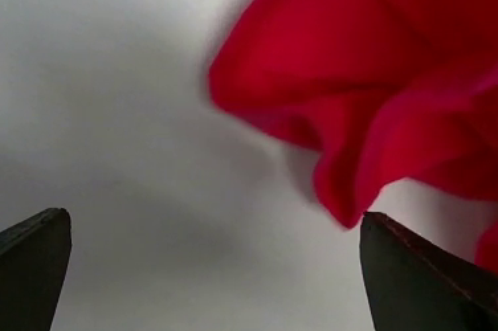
Input: How far to go forward till I'm level with the red cloth at 469,49?
Output: 6.4 cm in the pointing direction.
Input: What's the sideways correction so the jaws line up with the red cloth at 469,49?
Output: I'd say 8.8 cm to the right.
